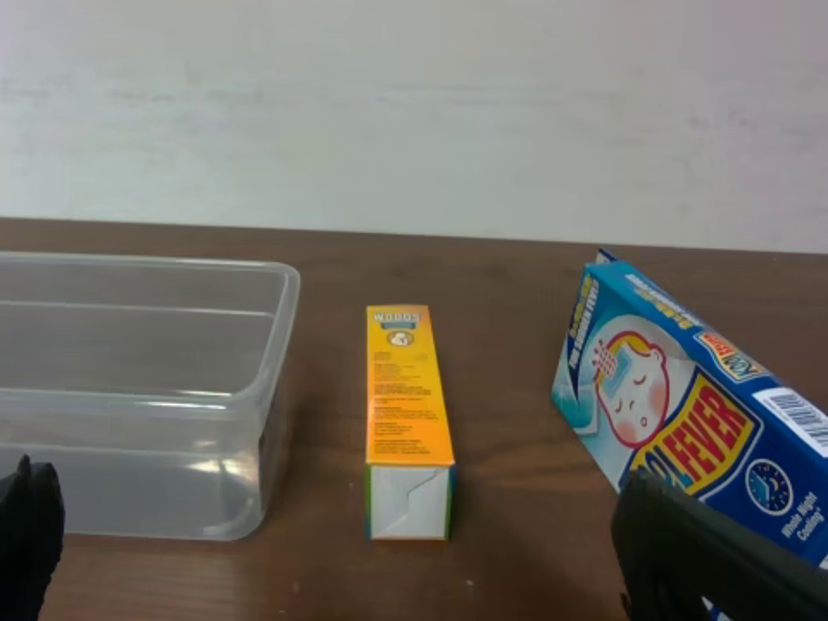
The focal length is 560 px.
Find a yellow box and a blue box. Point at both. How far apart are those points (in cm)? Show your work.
Yellow box: at (407, 445), depth ≈ 26.2 cm
Blue box: at (680, 411), depth ≈ 26.1 cm
Offset in the image plane ≈ 12.9 cm
Depth offset = 26.2 - 26.1 = 0.1 cm
Total distance = √(offset in the image plane² + depth offset²) = √(12.9² + 0.1²) = 12.9 cm
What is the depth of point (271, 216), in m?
0.611
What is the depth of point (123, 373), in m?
0.368
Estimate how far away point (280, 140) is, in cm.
56.7
